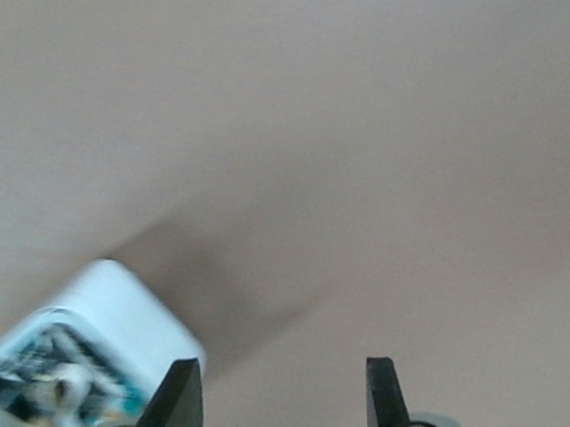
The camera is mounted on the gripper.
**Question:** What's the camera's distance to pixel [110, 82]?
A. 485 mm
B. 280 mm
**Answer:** A

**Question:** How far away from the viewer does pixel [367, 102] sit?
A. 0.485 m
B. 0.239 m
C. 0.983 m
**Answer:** A

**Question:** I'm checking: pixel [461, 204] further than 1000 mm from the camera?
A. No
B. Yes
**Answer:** A

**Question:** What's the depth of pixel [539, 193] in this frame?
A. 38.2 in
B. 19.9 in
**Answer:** B

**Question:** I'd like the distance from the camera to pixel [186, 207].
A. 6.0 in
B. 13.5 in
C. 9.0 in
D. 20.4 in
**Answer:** D

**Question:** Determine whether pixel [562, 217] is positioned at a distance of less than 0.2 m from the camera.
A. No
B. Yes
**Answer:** A

